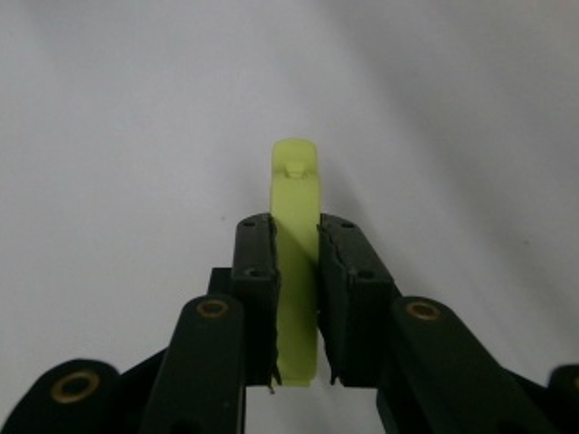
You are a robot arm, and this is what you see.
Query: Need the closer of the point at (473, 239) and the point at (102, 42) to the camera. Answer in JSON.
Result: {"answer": "point at (473, 239)"}
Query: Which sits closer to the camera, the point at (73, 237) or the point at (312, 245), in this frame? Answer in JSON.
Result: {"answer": "point at (312, 245)"}
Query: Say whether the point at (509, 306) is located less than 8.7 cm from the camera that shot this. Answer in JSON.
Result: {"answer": false}
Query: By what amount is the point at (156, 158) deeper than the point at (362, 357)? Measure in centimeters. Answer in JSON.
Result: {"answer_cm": 7.7}
